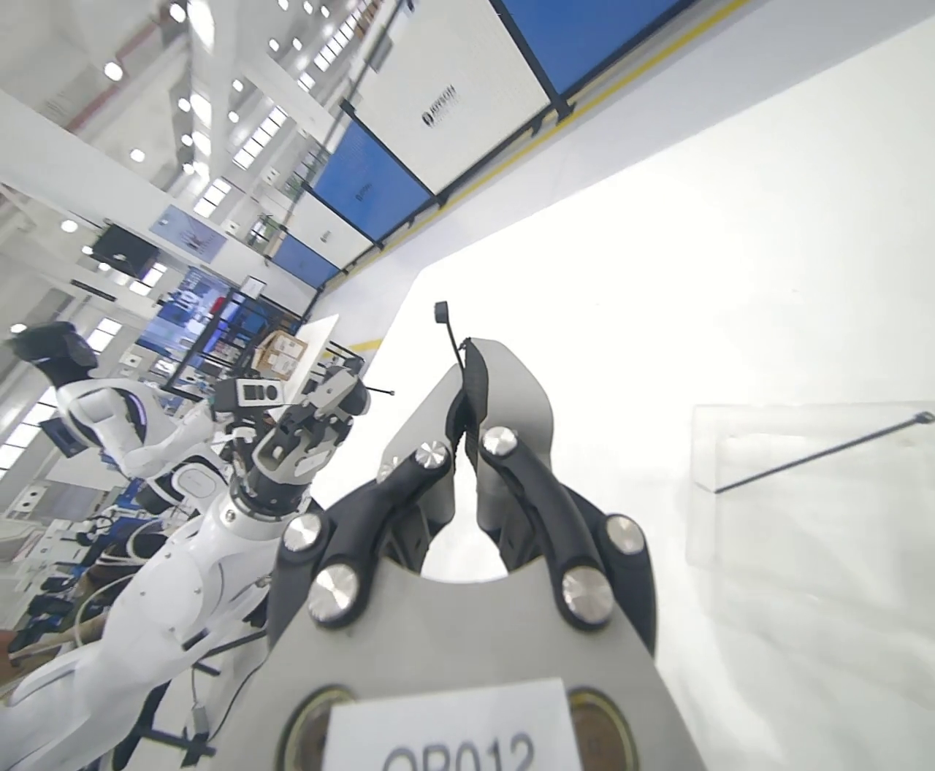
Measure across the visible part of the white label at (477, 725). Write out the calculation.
Real span ≈ 3.2 cm
Edges: (329, 725), (571, 725)
Span in pixels = 571 − 329 = 242 px
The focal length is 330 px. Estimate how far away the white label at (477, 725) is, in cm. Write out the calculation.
Depth = focal length × real span ÷ span in pixels = 330 × 3.2 ÷ 242 = 4.4 cm
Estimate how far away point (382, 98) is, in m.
2.373
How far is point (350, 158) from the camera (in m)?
2.915
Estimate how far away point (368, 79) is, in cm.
229.0
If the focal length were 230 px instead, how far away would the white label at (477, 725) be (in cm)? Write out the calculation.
Depth = focal length × real span ÷ span in pixels = 230 × 3.2 ÷ 242 = 3.0 cm
